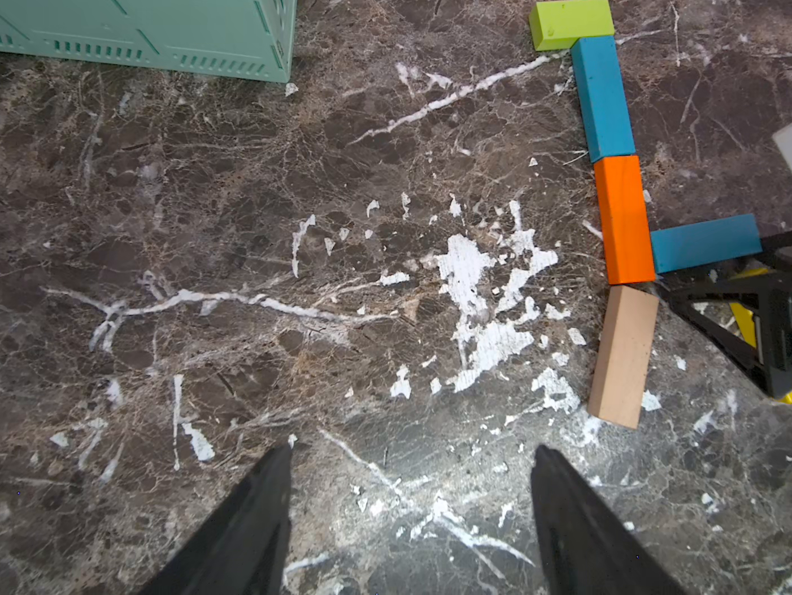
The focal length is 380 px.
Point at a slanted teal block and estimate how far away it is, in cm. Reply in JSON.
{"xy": [606, 122], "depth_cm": 28.7}
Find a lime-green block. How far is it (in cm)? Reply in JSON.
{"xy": [569, 21], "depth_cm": 29.3}
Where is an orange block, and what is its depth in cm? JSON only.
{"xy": [625, 228], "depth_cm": 27.9}
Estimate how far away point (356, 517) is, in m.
0.25
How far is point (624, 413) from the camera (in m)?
0.26
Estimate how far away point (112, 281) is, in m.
0.25
